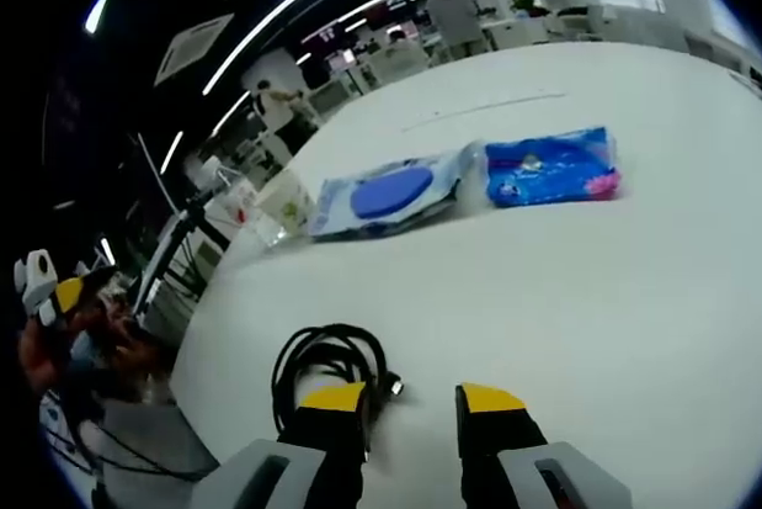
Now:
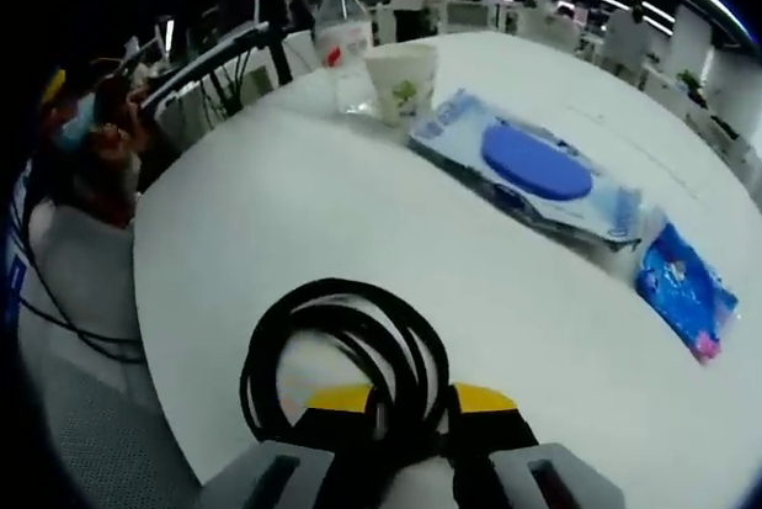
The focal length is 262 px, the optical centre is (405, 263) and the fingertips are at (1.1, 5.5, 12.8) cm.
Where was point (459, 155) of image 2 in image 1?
[341, 226]
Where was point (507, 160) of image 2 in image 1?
[368, 206]
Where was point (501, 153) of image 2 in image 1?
[364, 204]
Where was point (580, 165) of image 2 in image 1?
[419, 168]
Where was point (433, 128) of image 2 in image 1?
[321, 220]
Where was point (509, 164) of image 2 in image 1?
[370, 208]
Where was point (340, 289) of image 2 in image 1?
[317, 333]
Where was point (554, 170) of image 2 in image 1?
[401, 186]
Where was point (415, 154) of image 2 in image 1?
[322, 243]
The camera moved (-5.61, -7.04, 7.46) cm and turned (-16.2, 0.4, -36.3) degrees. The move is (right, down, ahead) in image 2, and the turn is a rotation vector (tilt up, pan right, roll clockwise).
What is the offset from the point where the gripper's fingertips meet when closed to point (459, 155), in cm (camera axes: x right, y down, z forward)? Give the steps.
Same point in image 1: (341, 226)
Lens distortion: too large to triangulate
Depth ≈ 20.1 cm
Right of the camera ≈ 4.5 cm
Down from the camera ≈ -8.9 cm
Offset = (right, down, depth) - fingertips = (4.5, -8.9, 20.1) - (1.1, 5.5, 12.8) = (3.4, -14.4, 7.3) cm
Would closing now pinch that exact spot? no
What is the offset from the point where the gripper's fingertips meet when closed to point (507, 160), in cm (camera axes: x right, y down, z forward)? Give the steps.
Same point in image 1: (368, 206)
Lens distortion: too large to triangulate
Depth ≈ 19.3 cm
Right of the camera ≈ 8.4 cm
Down from the camera ≈ -8.4 cm
Offset = (right, down, depth) - fingertips = (8.4, -8.4, 19.3) - (1.1, 5.5, 12.8) = (7.3, -13.9, 6.5) cm
Would closing now pinch that exact spot? no
